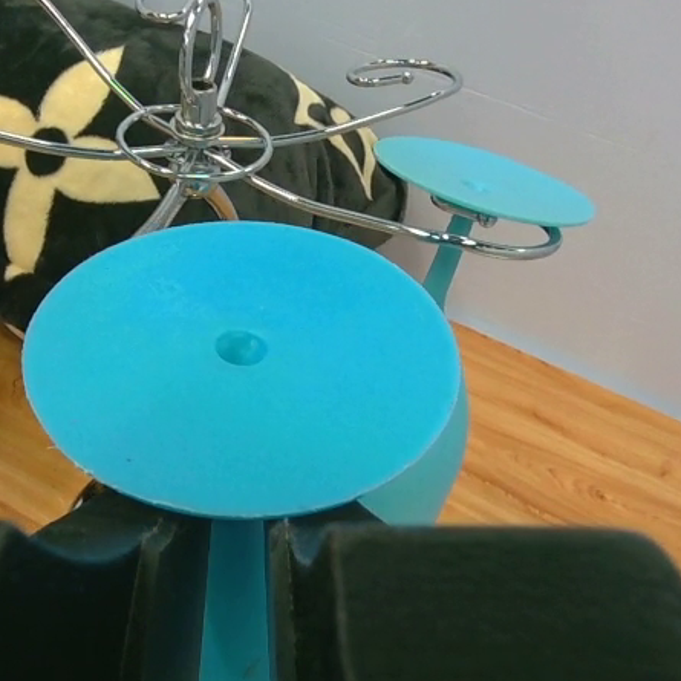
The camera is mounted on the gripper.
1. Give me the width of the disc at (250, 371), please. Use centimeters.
7.1 cm.
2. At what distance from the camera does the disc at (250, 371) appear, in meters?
0.100 m.
